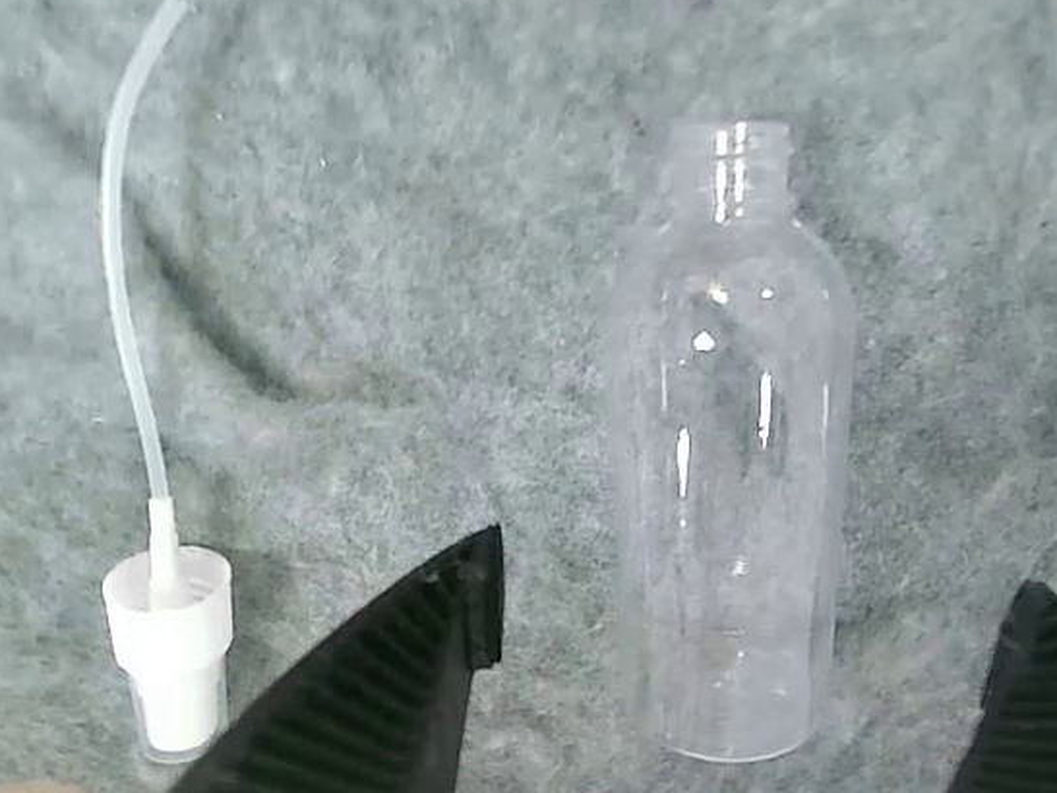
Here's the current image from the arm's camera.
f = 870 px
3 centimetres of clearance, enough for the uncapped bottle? No
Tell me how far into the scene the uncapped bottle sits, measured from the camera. ~18.9 centimetres
